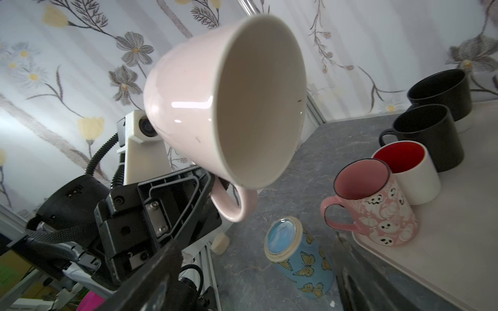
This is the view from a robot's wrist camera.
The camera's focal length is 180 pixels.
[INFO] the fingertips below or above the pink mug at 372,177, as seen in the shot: below
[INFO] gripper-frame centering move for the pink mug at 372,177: 20.6 centimetres right; 9.2 centimetres down
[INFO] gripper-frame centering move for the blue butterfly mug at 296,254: 6.9 centimetres right; 18.4 centimetres down
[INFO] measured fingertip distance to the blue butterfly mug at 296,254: 23.1 centimetres
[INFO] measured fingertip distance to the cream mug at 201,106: 7.4 centimetres
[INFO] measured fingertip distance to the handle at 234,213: 3.0 centimetres
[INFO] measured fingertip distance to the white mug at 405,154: 37.1 centimetres
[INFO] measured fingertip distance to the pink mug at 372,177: 29.4 centimetres
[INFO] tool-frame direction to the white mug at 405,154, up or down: down
